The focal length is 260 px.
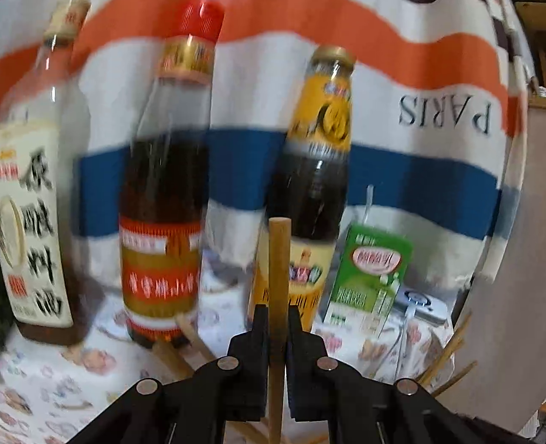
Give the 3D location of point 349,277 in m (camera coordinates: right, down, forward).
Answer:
(0.074, 0.053, 0.241)

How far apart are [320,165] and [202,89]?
9.5 cm

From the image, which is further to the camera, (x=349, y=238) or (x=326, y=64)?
(x=349, y=238)

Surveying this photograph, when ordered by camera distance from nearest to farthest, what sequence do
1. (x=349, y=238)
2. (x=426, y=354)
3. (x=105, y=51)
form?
(x=105, y=51)
(x=349, y=238)
(x=426, y=354)

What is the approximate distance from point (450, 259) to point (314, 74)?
19.4cm

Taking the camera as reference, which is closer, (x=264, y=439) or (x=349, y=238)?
(x=264, y=439)

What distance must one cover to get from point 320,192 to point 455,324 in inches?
12.53

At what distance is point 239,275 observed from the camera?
278 mm

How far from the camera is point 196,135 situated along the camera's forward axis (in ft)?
0.51

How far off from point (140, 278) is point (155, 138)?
0.09 metres

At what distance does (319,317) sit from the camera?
26.2 cm

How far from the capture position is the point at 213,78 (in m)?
0.19

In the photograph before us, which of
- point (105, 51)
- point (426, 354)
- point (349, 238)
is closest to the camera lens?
point (105, 51)

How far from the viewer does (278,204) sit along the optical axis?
184 mm

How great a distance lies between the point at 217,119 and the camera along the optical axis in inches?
7.68

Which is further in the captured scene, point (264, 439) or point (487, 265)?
point (487, 265)

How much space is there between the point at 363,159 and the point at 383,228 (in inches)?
3.22

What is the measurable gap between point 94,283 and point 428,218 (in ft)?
1.03

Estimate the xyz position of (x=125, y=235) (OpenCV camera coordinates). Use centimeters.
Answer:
(-9.5, 0.7, 14.9)

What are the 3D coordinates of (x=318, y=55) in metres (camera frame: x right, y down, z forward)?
(0.033, -0.126, 0.166)

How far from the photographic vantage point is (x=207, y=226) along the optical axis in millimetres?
212

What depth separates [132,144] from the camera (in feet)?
0.48

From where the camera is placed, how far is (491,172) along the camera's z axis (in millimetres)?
176
